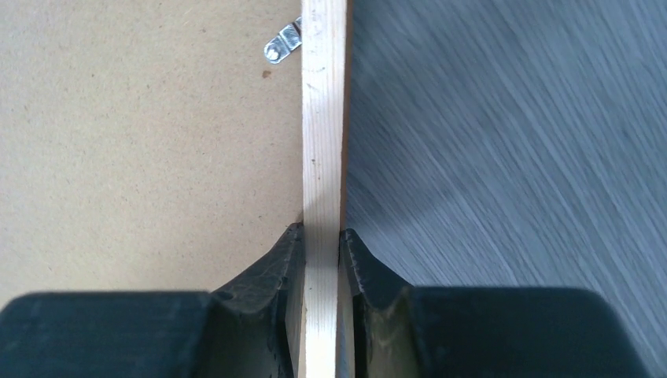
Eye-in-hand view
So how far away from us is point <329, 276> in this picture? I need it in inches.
5.8 inches

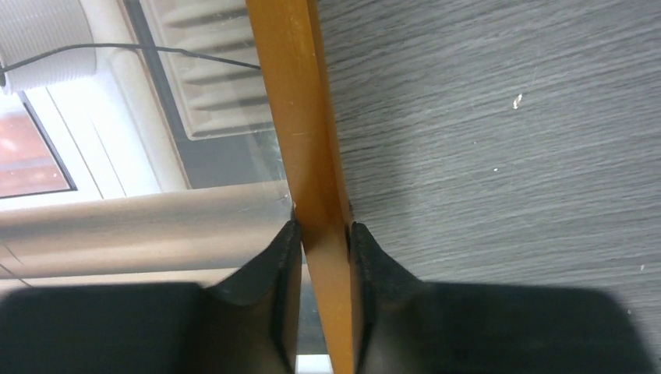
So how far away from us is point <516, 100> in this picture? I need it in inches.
4.7 inches

